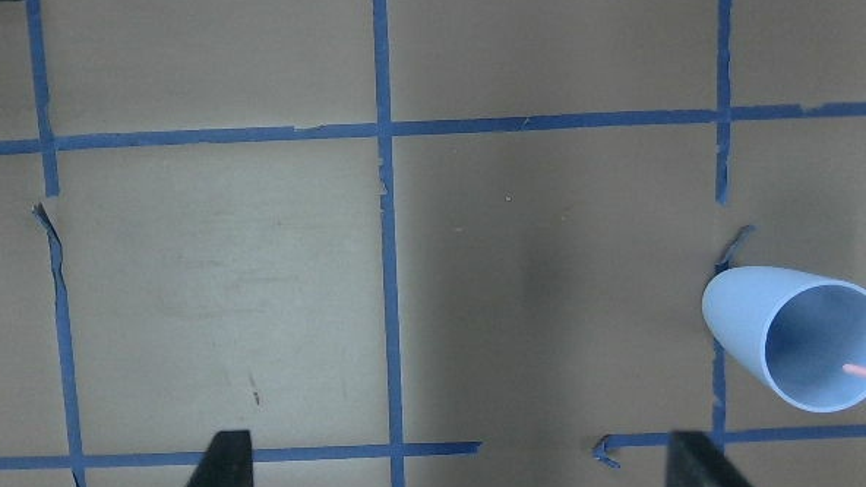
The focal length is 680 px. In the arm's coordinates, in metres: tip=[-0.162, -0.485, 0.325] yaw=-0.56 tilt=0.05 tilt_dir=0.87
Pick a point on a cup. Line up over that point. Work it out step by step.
Cup: at (793, 325)
Going straight down, the gripper lands at: (419, 255)
Offset right in the picture ≈ 0.256 m
Offset up in the picture ≈ -0.049 m
Picture right, in the arm's axes = (cos(yaw), sin(yaw)) = (cos(-0.56), sin(-0.56)) = (0.847, -0.531)
Picture up, in the arm's axes = (-sin(yaw), cos(yaw)) = (0.531, 0.847)
Move = offset right · picture right + offset up · picture up = 0.256 · (0.847, -0.531) + (-0.049) · (0.531, 0.847) = (0.191, -0.177) m
New position = tip + move = (-0.162, -0.485) + (0.191, -0.177) = (0.029, -0.662) m
Length of the move = √(0.191² + (-0.177)²) = 0.260 m
Already lined up (within 0.02 m)? 0.260 ≥ 0.02, so no
